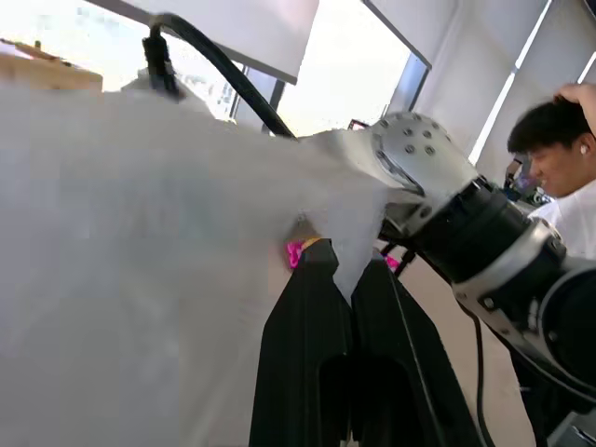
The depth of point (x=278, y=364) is 2.4 in.
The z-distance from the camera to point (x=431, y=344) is 2.4 in.
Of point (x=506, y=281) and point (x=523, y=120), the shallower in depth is point (x=506, y=281).
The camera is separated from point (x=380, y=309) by 2.6 in.
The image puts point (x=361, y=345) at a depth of 2.4 in.
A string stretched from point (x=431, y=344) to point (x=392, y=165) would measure 5.6 in.
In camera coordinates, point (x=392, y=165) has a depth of 7.5 in.
